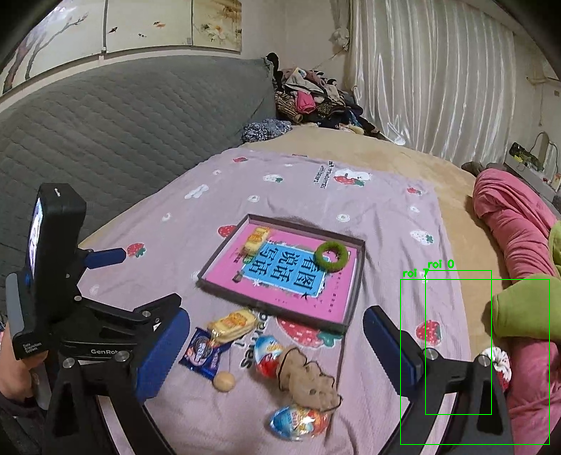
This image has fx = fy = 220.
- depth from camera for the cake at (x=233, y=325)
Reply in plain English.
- 12.5 inches.
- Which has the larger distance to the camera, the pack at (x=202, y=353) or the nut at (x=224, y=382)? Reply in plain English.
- The pack is further.
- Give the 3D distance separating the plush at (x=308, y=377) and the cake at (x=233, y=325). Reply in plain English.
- I get 5.9 inches.
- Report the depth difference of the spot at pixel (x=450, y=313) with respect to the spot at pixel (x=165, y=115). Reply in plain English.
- Close to -16.9 inches.
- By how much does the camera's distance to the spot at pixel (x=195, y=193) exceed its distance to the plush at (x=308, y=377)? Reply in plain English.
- Something like 18.8 inches.
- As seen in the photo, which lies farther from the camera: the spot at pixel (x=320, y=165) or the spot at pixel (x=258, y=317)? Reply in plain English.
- The more distant is the spot at pixel (x=320, y=165).
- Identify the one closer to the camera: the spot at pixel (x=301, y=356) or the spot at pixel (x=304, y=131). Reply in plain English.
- The spot at pixel (x=301, y=356) is the nearer one.
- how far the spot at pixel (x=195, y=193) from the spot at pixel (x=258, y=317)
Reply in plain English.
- The distance is about 19.6 inches.
